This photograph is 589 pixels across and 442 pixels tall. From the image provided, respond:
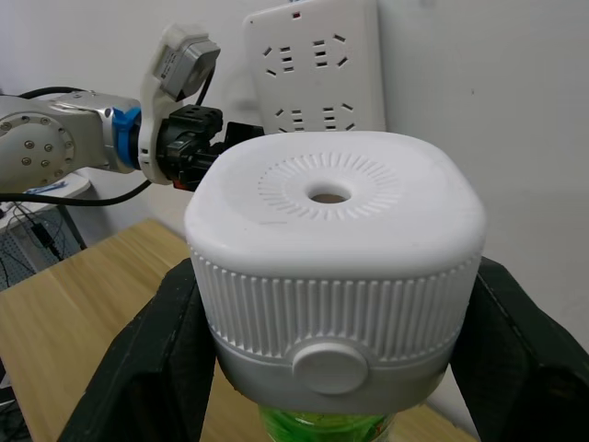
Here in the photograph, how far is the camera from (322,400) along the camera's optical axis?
0.223 feet

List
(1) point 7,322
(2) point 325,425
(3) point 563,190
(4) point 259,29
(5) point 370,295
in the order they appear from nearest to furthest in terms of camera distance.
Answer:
(5) point 370,295 → (2) point 325,425 → (3) point 563,190 → (4) point 259,29 → (1) point 7,322

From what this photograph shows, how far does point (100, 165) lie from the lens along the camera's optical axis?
0.922 ft

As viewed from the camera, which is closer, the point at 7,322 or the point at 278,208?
the point at 278,208

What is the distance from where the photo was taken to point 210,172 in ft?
0.258

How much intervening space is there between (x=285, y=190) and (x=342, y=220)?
1.6 centimetres

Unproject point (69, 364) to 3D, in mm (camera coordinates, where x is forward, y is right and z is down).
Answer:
(441, -281, 180)

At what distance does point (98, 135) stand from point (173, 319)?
0.251 metres

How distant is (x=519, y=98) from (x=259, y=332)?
196 mm

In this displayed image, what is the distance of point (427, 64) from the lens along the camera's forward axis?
21.1cm

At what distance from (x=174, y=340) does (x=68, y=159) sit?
0.256 m

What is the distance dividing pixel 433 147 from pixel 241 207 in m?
0.048

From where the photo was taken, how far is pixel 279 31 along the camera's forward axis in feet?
0.758

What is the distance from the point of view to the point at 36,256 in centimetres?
95.4

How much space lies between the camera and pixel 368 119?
0.774 feet

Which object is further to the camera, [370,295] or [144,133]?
[144,133]

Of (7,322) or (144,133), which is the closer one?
(144,133)

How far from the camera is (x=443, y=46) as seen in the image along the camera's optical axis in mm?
201

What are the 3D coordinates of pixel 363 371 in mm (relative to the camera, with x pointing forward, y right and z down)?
(63, 12, 27)

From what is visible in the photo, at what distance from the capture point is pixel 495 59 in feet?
0.614

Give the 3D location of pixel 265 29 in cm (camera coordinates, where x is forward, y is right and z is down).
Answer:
(23.7, -2.0, -12.6)

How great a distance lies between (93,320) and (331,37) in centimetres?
48.3

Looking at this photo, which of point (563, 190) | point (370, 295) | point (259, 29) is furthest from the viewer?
point (259, 29)
